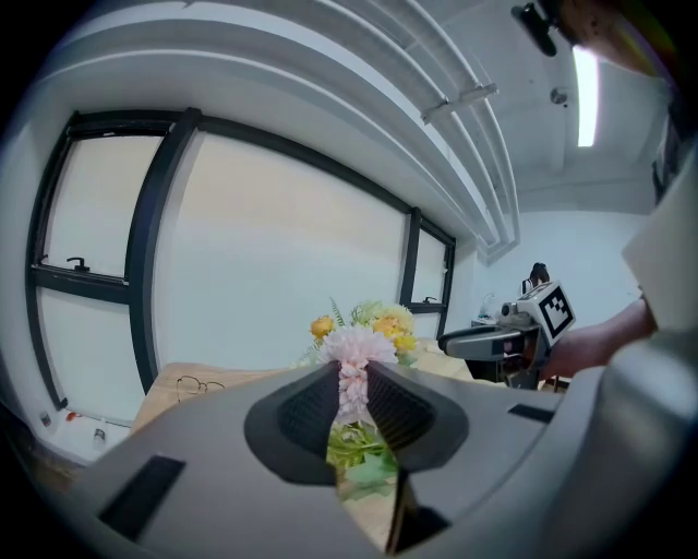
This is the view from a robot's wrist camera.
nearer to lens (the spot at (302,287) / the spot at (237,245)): spot at (237,245)
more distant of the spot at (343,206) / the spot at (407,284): spot at (407,284)
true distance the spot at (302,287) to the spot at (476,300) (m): 2.31
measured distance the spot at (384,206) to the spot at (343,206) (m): 0.40
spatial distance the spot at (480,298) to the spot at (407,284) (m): 1.69
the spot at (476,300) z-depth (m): 1.97
